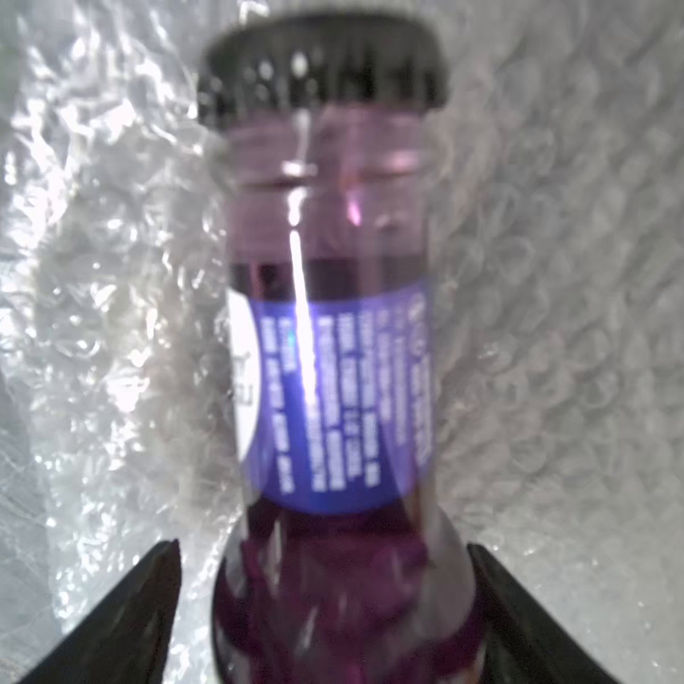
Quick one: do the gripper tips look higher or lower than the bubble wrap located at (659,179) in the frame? In the frame, the gripper tips appear lower than the bubble wrap located at (659,179).
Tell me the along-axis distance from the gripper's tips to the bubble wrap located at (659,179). Around 2.0 centimeters forward.
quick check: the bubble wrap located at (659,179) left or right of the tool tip Right.
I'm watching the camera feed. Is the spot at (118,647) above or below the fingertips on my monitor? In the picture, the spot at (118,647) is below the fingertips.
